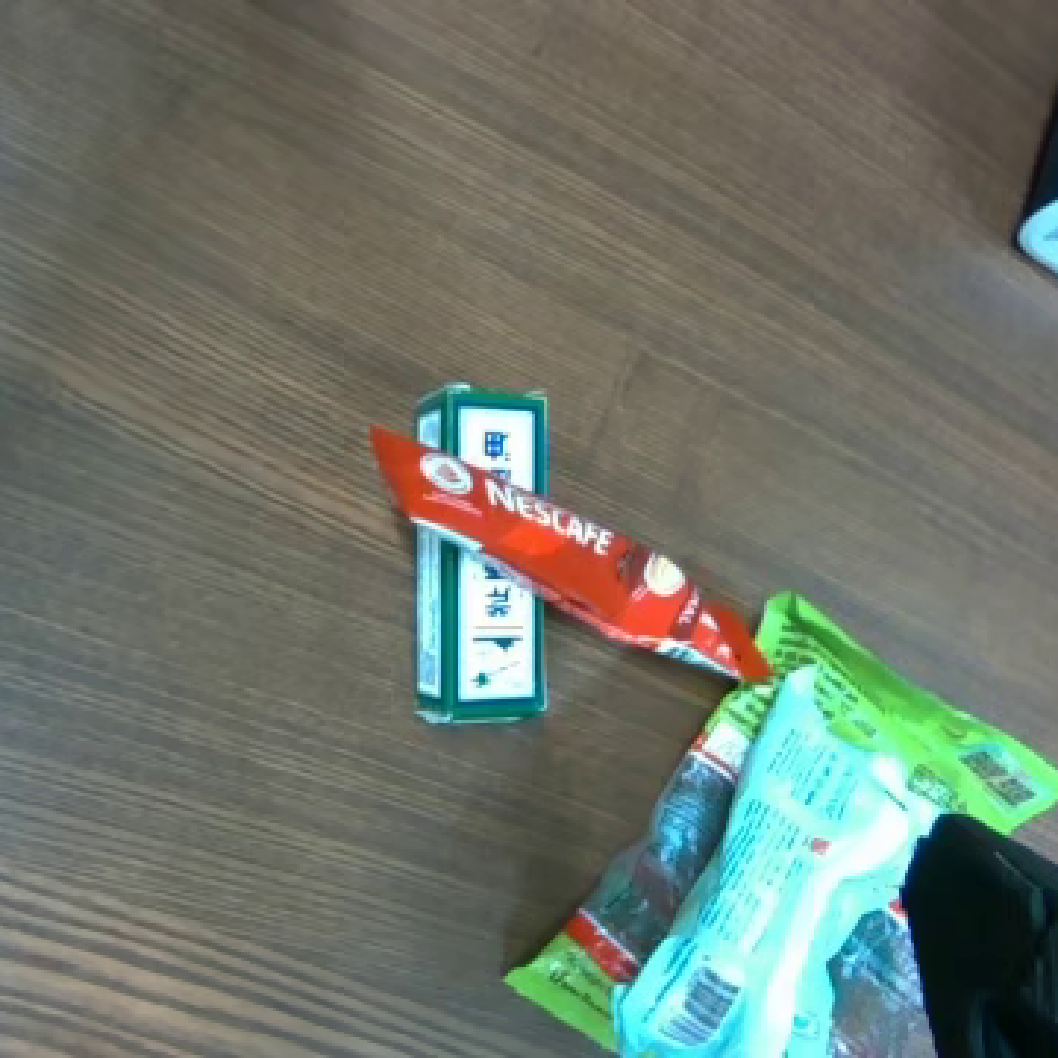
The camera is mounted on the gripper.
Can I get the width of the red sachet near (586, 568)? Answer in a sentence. The span of the red sachet near (586, 568) from edge to edge is 2.5cm.
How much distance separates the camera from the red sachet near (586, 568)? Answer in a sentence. The red sachet near (586, 568) has a depth from the camera of 28.2cm.
